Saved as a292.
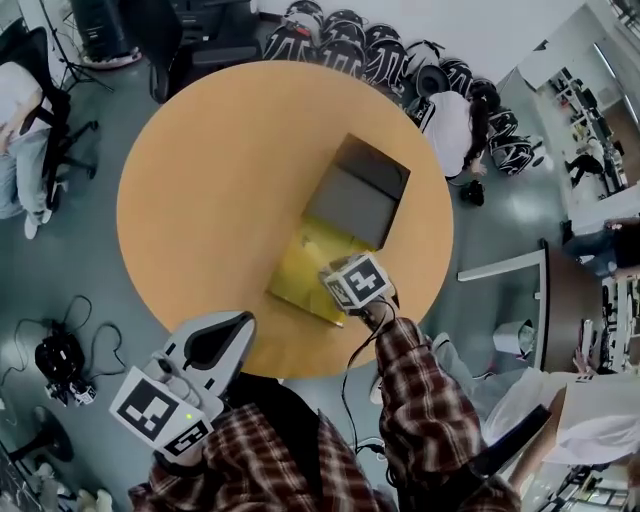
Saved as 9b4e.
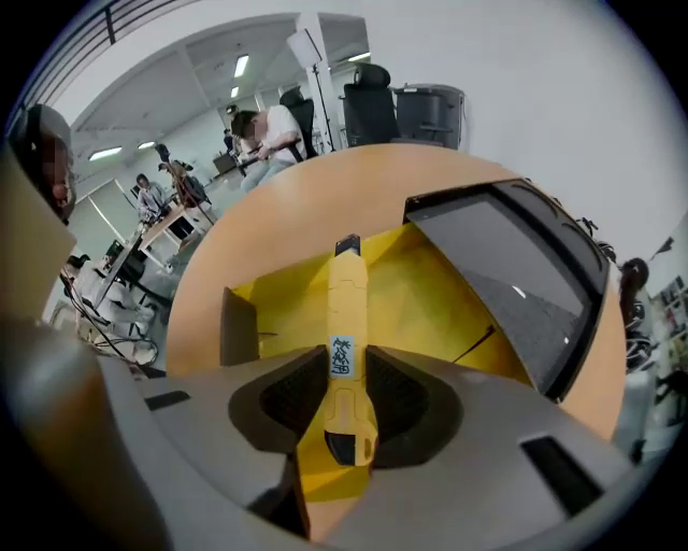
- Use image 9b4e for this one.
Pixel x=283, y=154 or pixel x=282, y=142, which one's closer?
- Pixel x=282, y=142.
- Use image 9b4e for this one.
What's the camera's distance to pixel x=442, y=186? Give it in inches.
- Around 13.6 inches.
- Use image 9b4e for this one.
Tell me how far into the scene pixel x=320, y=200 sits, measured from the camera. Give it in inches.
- Around 13.5 inches.
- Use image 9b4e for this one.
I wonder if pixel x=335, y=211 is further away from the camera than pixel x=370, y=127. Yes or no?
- No.
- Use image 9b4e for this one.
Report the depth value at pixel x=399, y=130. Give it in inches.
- Around 37.3 inches.
